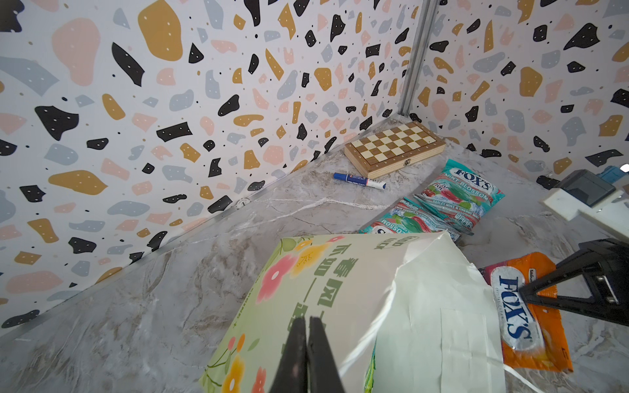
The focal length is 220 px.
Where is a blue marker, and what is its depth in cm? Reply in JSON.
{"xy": [352, 179], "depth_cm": 55.0}
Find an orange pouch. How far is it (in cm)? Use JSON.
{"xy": [531, 328], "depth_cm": 24.4}
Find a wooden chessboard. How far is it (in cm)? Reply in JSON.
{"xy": [391, 149], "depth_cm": 58.4}
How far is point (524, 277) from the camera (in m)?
0.272
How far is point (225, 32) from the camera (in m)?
0.356
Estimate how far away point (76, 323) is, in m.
0.395
